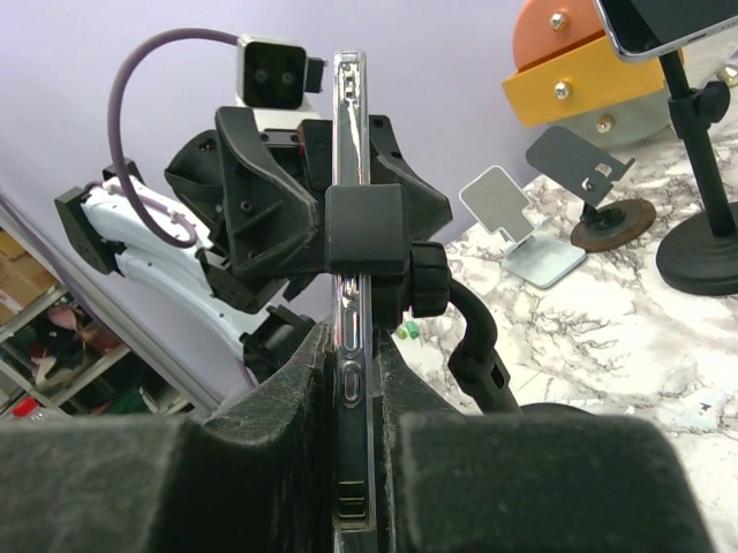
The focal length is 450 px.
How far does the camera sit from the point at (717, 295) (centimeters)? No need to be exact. 36 cm
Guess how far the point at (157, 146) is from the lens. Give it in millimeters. 711 mm
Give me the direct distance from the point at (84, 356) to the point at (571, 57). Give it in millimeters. 2414 mm
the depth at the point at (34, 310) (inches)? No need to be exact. 81 in
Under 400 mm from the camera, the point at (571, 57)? no
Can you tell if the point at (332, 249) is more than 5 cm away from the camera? yes
